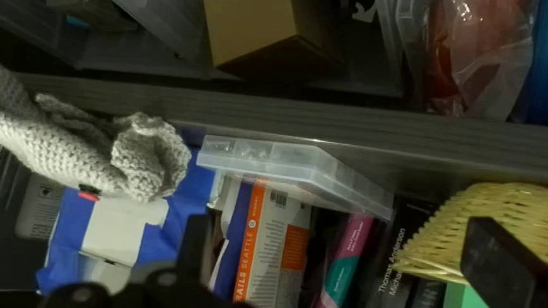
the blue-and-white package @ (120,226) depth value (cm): 43.5
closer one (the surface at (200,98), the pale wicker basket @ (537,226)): pale wicker basket @ (537,226)
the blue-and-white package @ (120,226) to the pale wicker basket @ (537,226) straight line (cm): 34.5
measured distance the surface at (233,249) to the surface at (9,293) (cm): 48.9
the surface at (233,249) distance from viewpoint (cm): 42.2
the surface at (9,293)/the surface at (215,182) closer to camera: surface at (215,182)
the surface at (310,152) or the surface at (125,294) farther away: surface at (310,152)
